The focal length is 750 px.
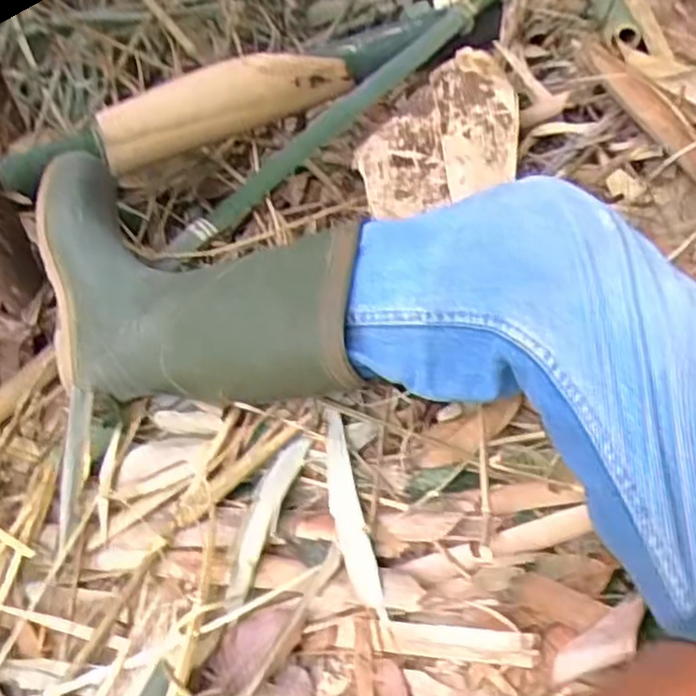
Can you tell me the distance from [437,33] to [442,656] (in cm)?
75.5

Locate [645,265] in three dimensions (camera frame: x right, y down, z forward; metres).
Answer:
(0.193, -0.054, 0.482)

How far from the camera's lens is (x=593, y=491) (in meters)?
0.47

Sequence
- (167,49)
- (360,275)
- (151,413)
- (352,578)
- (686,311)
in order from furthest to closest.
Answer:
(167,49)
(151,413)
(360,275)
(352,578)
(686,311)

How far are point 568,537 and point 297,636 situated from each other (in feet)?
0.68

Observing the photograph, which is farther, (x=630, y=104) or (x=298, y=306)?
(x=630, y=104)

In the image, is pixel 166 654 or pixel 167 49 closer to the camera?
pixel 166 654

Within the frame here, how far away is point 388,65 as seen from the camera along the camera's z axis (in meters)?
0.95

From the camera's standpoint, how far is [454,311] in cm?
52.7

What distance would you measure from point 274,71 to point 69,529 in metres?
0.52

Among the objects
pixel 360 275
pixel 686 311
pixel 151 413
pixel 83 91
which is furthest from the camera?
pixel 83 91

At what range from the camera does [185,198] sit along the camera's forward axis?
97.1 cm

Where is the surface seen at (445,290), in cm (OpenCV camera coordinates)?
(6.9, -4.1, 52.7)

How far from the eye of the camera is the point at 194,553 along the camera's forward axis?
0.58 meters

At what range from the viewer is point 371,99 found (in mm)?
1010

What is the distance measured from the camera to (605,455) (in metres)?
0.46

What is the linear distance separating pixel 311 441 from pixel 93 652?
225 mm

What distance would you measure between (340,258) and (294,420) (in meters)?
0.15

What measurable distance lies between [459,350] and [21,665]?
0.40 meters

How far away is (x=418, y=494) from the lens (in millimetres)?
560

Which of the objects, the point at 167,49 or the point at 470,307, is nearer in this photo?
the point at 470,307

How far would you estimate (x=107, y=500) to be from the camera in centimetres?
60.6

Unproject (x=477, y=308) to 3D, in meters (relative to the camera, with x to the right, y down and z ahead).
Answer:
(0.090, -0.028, 0.519)
